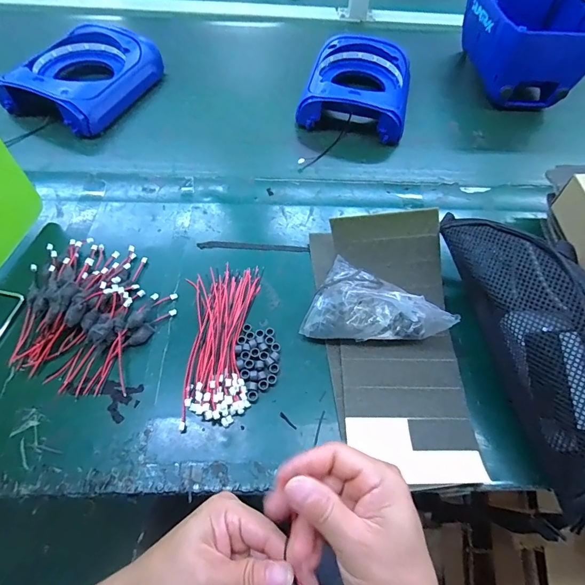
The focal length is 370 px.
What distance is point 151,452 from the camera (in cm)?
33.7

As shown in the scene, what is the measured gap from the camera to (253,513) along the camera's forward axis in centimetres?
26.0

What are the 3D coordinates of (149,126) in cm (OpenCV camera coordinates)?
(-22.5, -26.2, 58.9)

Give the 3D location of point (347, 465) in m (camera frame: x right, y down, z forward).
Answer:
(0.035, 0.112, 0.241)

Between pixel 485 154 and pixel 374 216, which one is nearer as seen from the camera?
pixel 374 216

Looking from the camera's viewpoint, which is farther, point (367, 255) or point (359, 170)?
point (359, 170)

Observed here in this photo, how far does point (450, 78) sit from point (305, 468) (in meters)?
0.76

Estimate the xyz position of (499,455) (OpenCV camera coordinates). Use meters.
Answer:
(0.204, 0.160, 0.367)

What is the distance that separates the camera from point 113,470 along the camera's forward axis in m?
0.33

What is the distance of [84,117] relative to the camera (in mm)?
542

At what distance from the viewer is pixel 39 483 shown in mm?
318

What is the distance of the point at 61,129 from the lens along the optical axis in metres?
0.56

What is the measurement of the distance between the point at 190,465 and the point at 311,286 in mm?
226

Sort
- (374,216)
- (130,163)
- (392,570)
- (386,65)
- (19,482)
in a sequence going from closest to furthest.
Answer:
(392,570) < (19,482) < (374,216) < (130,163) < (386,65)

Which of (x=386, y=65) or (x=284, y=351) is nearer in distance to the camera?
(x=284, y=351)

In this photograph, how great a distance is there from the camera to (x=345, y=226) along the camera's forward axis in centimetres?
44.2

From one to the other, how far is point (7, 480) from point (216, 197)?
375 mm

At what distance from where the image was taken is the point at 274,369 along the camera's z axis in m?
0.38

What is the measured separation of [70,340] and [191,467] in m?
0.18

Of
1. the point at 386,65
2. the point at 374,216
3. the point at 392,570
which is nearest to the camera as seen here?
the point at 392,570

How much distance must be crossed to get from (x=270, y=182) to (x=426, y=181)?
23.0cm

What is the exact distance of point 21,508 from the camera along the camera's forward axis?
887 mm

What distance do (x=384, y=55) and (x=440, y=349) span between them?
52.0cm
